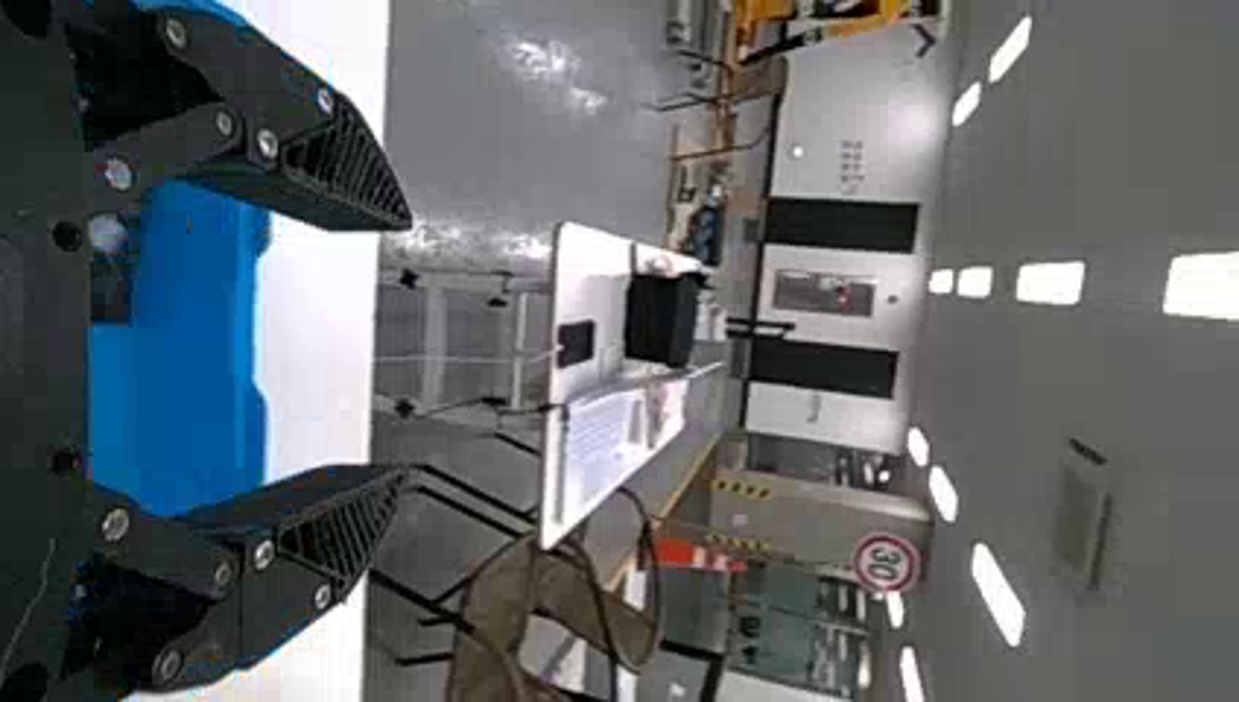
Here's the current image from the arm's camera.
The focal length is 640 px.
[request] Tell me the width of the round sign in the real world.
[reply] around 0.47 meters
